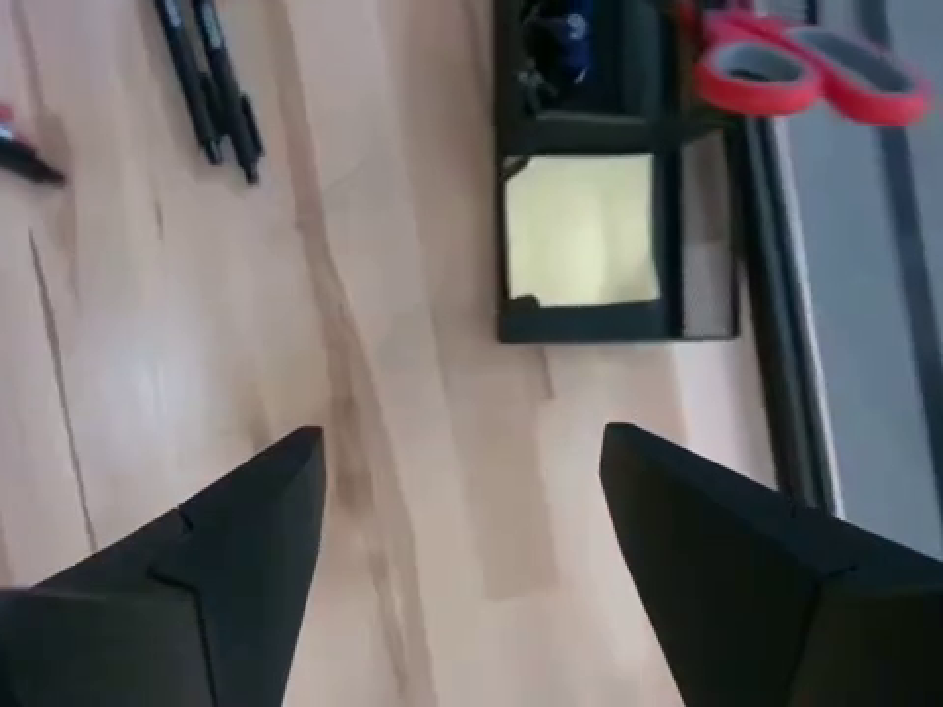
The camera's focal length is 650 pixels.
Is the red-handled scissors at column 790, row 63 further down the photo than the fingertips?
no
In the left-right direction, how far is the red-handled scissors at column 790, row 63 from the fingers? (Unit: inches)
right by 4.6
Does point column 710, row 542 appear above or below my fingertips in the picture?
below
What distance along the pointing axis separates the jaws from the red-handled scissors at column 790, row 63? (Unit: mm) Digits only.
145
